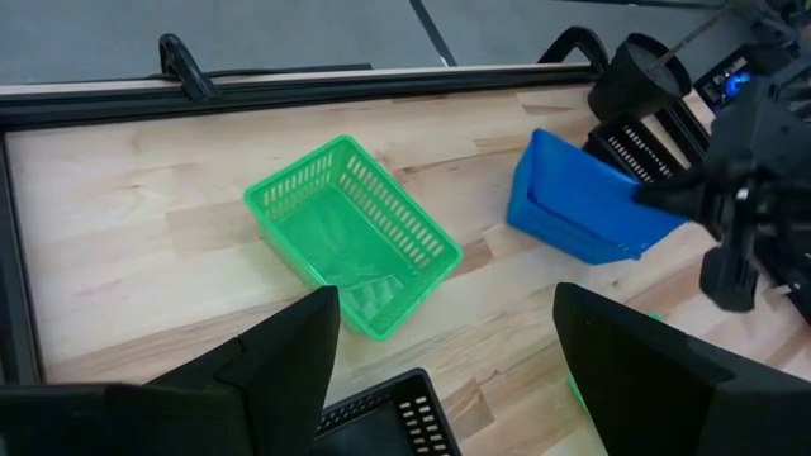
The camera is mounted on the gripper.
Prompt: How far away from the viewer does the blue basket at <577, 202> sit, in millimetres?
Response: 423

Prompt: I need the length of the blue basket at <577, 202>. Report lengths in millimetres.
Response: 163

